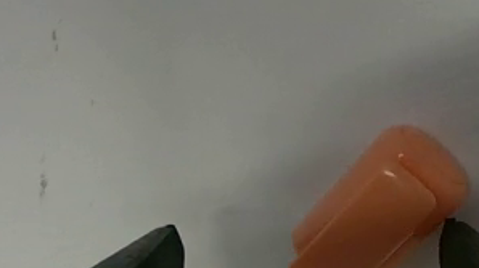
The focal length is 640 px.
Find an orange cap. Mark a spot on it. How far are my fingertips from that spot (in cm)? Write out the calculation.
Where the fingertips would meet: at (310, 237), depth ~ 14.9 cm
Orange cap: at (405, 183), depth ~ 13.5 cm
Forward = object depth - fingertip depth = 13.5 - 14.9 = -1.4 cm
Right of the fingertips ~ 2.1 cm
Down from the fingertips ~ -1.3 cm
Straight-line distance = sqrt(forward**2 + right**2 + down**2) = sqrt((-1.4)**2 + 2.1**2 + (-1.3)**2) = 2.8 cm
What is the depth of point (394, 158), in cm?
13.8
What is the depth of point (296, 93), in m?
0.152
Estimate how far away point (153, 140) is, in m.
0.168
